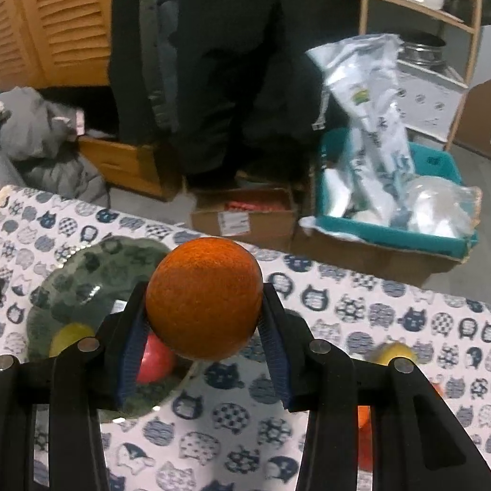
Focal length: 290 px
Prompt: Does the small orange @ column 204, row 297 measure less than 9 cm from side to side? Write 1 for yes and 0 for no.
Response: 1

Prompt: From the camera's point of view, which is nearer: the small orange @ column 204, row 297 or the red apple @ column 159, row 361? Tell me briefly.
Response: The small orange, it seems.

